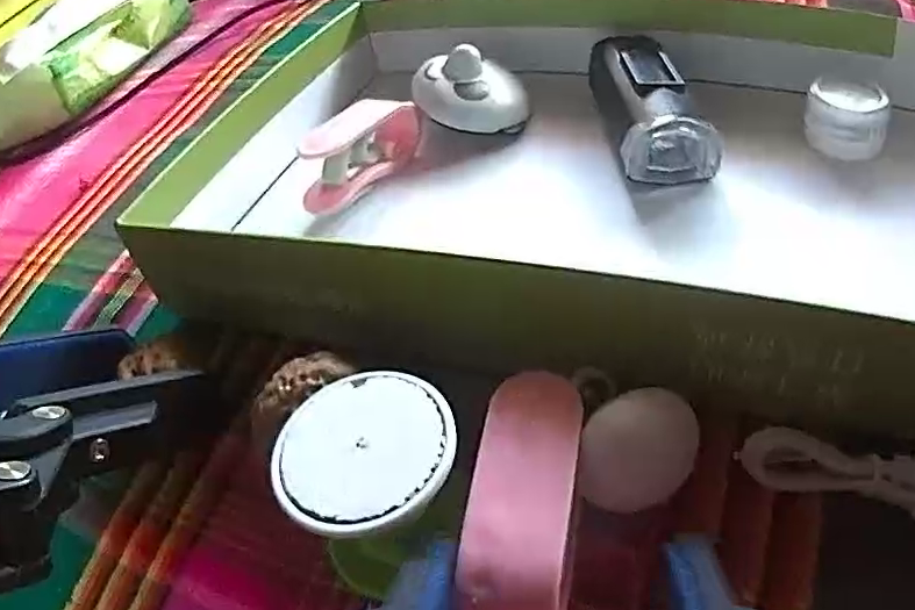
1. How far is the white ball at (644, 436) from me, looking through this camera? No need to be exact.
approximately 0.13 m
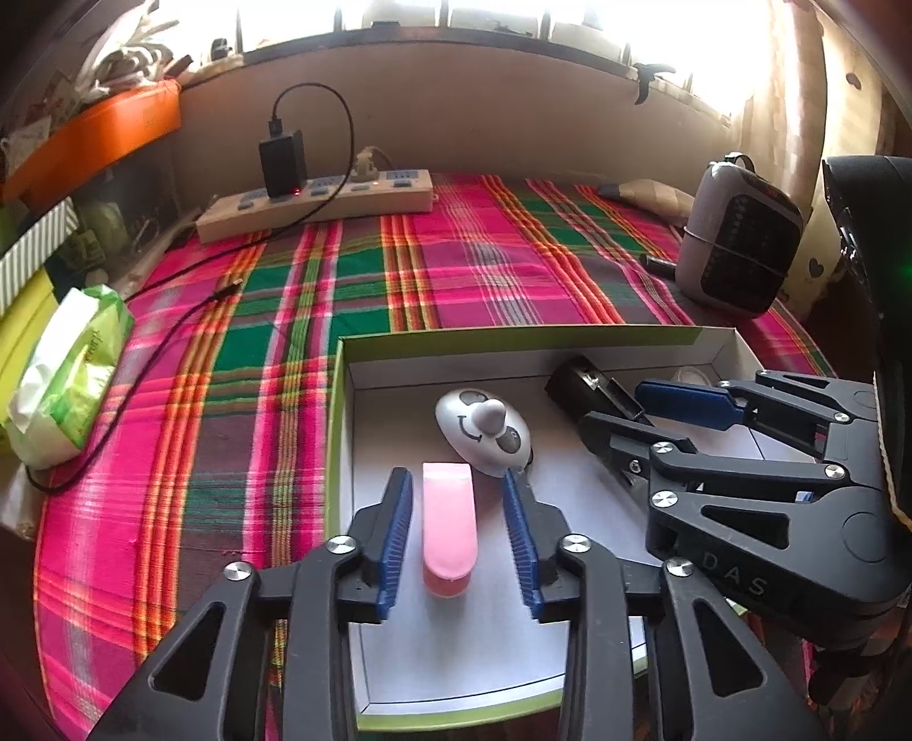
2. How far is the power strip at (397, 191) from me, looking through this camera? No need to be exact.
approximately 0.29 m
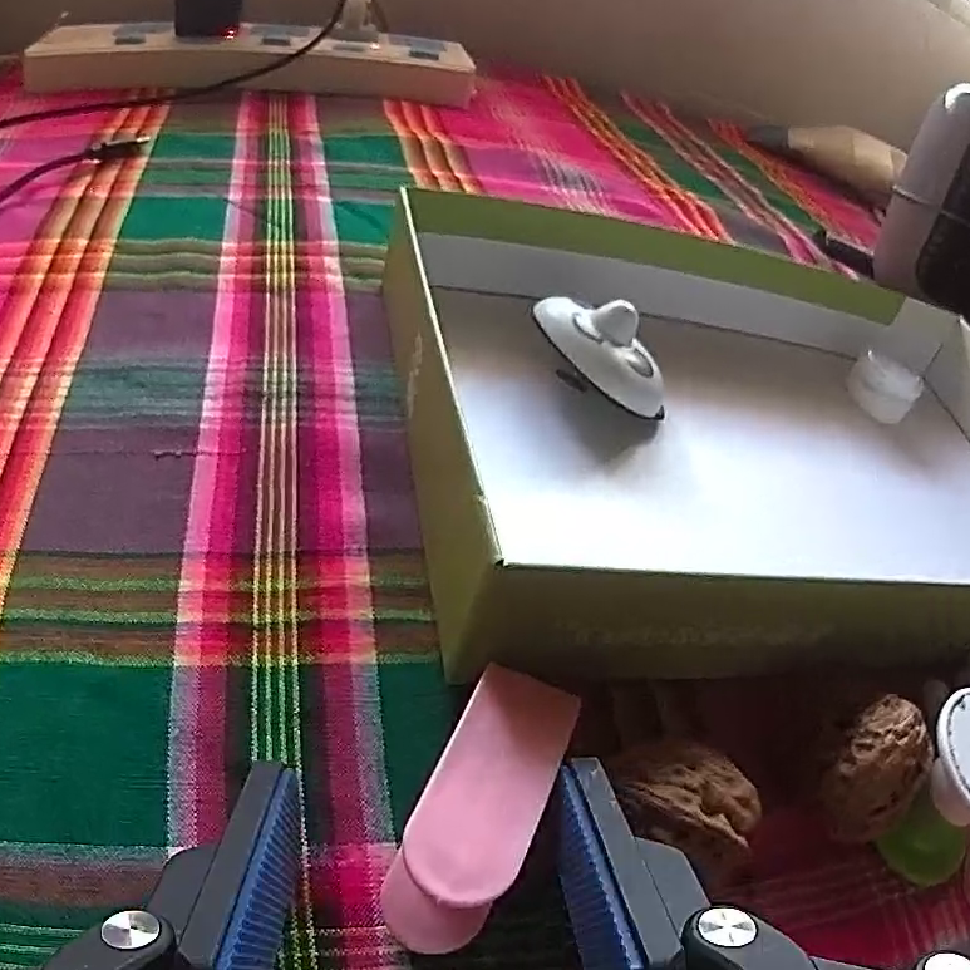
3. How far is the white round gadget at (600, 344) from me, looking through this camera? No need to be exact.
approximately 0.19 m
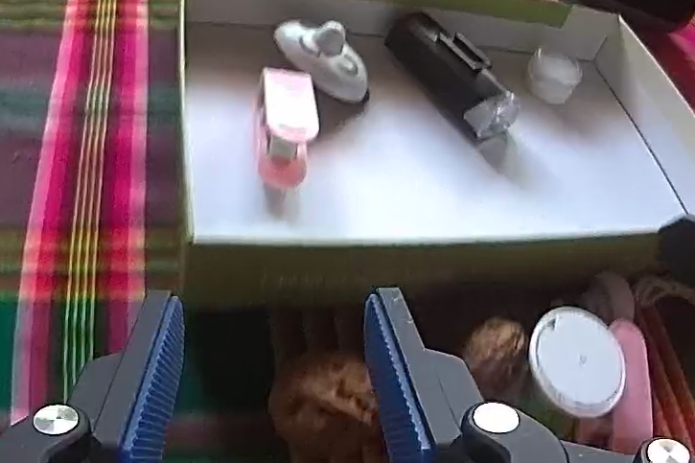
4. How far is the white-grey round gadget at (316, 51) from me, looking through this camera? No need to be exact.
approximately 0.23 m
